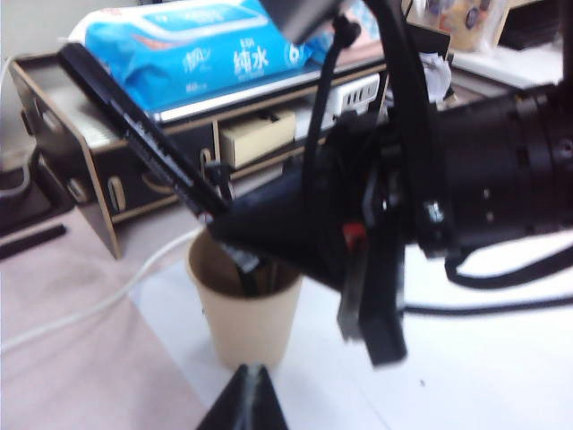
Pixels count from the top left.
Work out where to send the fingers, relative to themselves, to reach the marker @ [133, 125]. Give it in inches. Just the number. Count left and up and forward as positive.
[2.6, 1.0, 4.7]
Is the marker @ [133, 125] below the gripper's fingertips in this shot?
no
